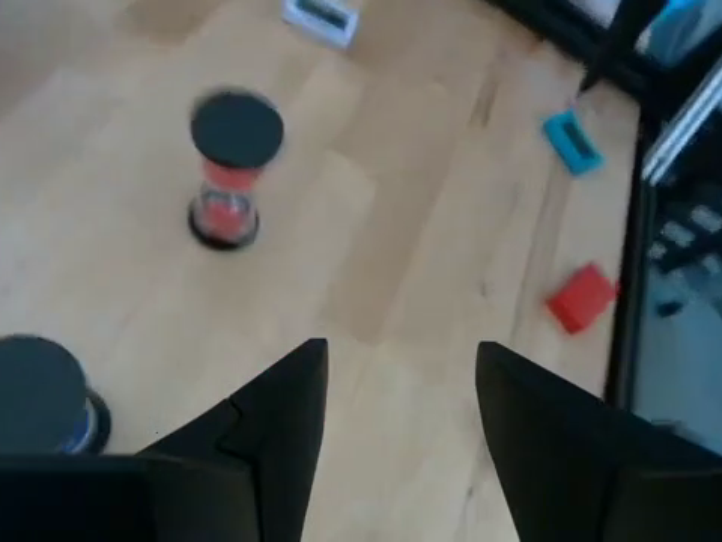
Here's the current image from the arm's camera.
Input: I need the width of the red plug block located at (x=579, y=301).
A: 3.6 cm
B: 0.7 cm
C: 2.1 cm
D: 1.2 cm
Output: A
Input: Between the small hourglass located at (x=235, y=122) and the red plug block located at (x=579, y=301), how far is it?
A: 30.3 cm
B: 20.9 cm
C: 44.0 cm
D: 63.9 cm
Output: A
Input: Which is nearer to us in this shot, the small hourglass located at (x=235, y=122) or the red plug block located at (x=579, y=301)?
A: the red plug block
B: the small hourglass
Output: B
